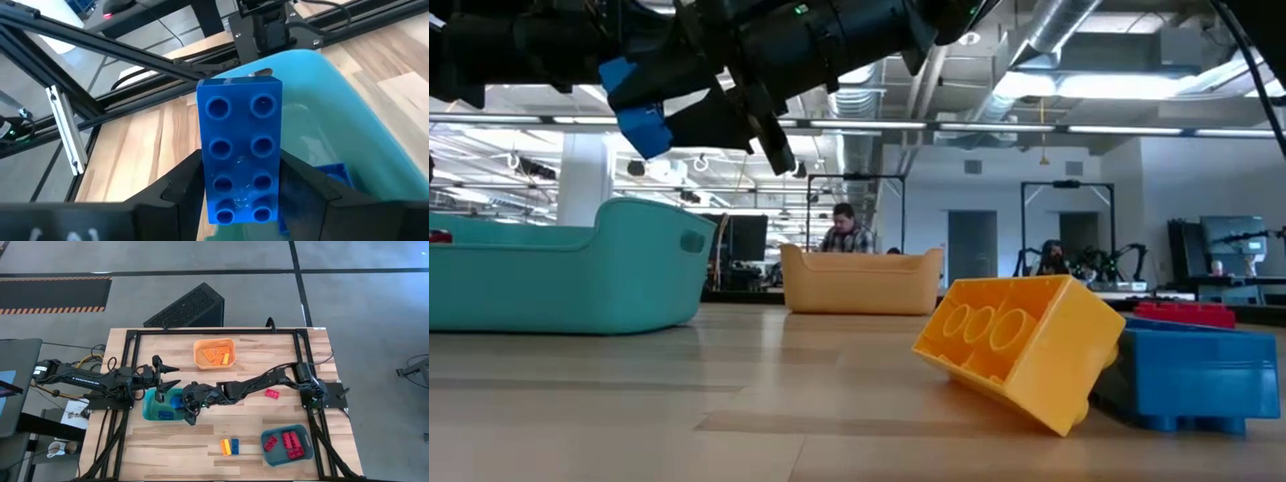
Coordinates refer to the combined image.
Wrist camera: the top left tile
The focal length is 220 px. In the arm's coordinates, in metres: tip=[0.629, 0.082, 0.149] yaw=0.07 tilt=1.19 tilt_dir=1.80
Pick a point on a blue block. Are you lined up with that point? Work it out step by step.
Blue block: pixel (239, 159)
Spot straight below the gripper: (238, 159)
Gap right in the image ≈ 0.004 m
Gap up in the image ≈ -0.013 m
Image right, in the arm's axes = (cos(yaw), sin(yaw)) = (cos(0.07), sin(0.07)) = (0.998, 0.070)
Image up, in the arm's axes = (-sin(yaw), cos(yaw)) = (-0.070, 0.998)
Move = gap right × image right + gap up × image up = 0.004 × (0.998, 0.070) + (-0.013) × (-0.070, 0.998) = (0.005, -0.013) m
Goal = tip + move = (0.629, 0.082) + (0.005, -0.013) = (0.634, 0.069) m
Length of the move = √(0.005² + (-0.013)²) = 0.014 m
Lined up (within 0.02 m)? 0.014 < 0.02, so yes
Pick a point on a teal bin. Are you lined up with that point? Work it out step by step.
Teal bin: pixel (348, 101)
Spot straight below the gripper: (238, 159)
Gap right in the image ≈ 0.085 m
Gap up in the image ≈ 0.079 m
Image right, in the arm's axes = (cos(yaw), sin(yaw)) = (cos(0.07), sin(0.07)) = (0.998, 0.070)
Image up, in the arm's axes = (-sin(yaw), cos(yaw)) = (-0.070, 0.998)
Move = gap right × image right + gap up × image up = 0.085 × (0.998, 0.070) + 0.079 × (-0.070, 0.998) = (0.079, 0.085) m
Goal = tip + move = (0.629, 0.082) + (0.079, 0.085) = (0.708, 0.167) m
Length of the move = √(0.079² + 0.085²) = 0.116 m
Lined up (within 0.02 m)? 0.116 ≥ 0.02, so no
